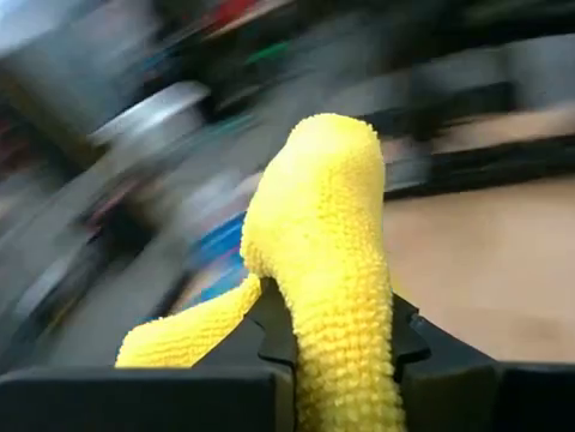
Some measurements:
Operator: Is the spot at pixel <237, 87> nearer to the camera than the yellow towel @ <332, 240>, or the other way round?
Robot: the yellow towel @ <332, 240>
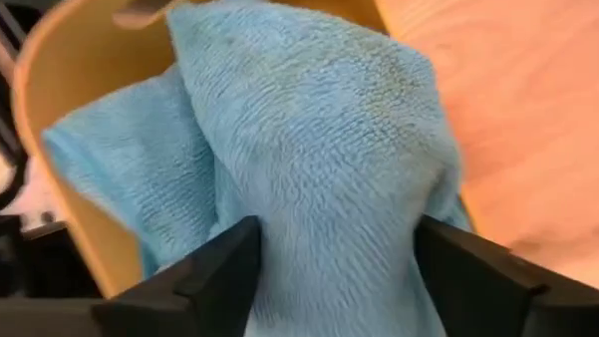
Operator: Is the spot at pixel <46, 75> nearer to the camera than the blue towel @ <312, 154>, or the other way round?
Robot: the blue towel @ <312, 154>
